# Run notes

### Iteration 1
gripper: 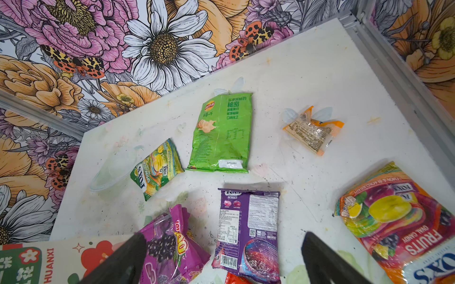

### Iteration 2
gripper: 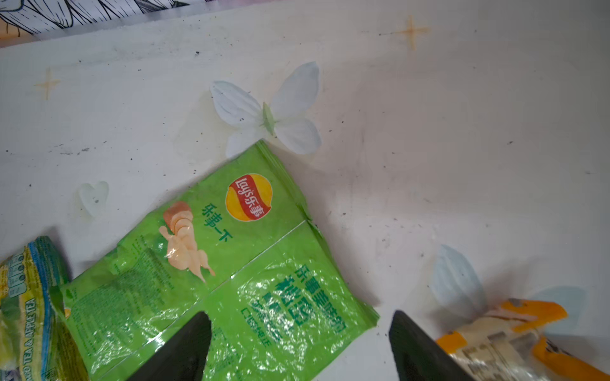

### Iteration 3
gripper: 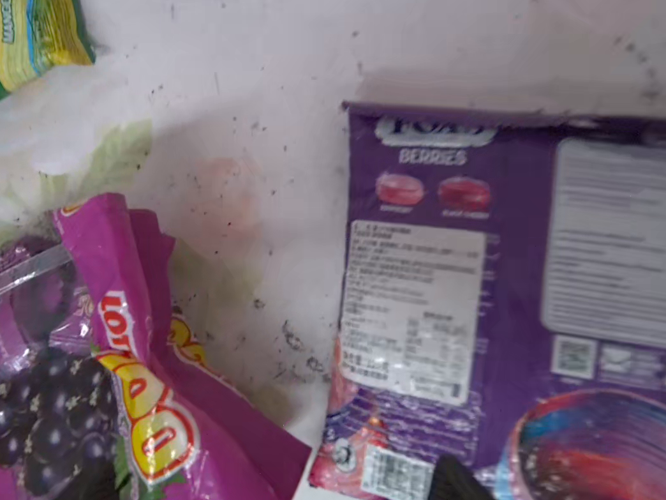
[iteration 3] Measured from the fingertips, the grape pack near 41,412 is 11 cm away.
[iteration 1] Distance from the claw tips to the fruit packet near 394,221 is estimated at 29 cm.
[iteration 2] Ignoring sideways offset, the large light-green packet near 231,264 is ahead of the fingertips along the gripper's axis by 7 cm.
